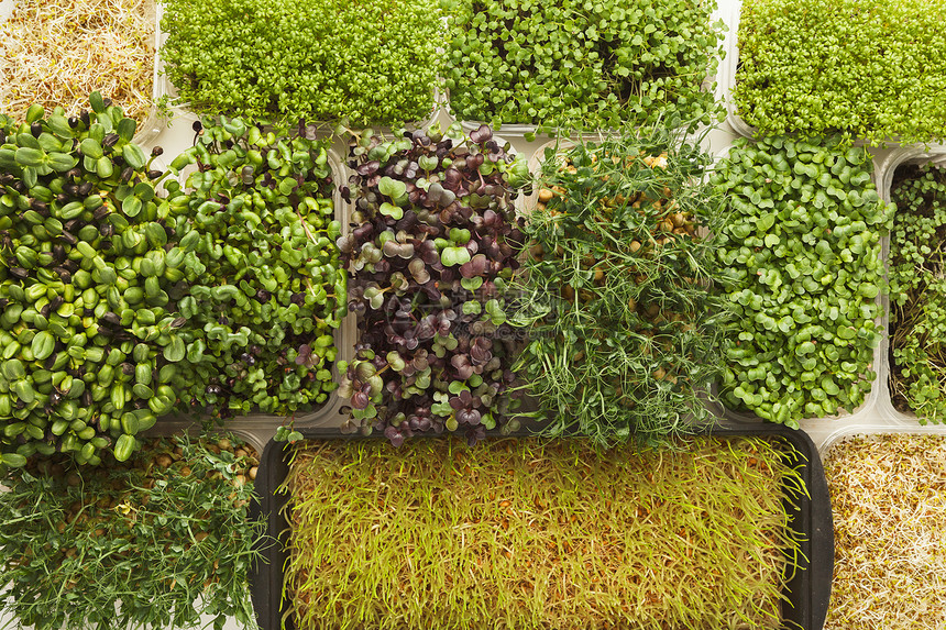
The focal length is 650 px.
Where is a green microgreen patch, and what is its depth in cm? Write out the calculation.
Position in the image: (620, 289)
Edge pixels: (616, 439), (629, 135)
Size in the image = sqrt((629 - 616)^2 + (439 - 135)^2) = 304 px
True size ≈ 16.8 cm
Depth = focal length * true size / size in the image = 650 * 16.8 / 304 = 35.9 cm
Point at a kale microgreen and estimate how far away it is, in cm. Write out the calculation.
Position in the image: (801, 275)
Edge pixels: (796, 427), (801, 141)
Size in the image = sqrt((801 - 796)^2 + (427 - 141)^2) = 286 px
True size ≈ 17.2 cm
Depth = focal length * true size / size in the image = 650 * 17.2 / 286 = 39.1 cm
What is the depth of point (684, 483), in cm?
39.9
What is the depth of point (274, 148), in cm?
37.2
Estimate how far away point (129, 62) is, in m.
0.412
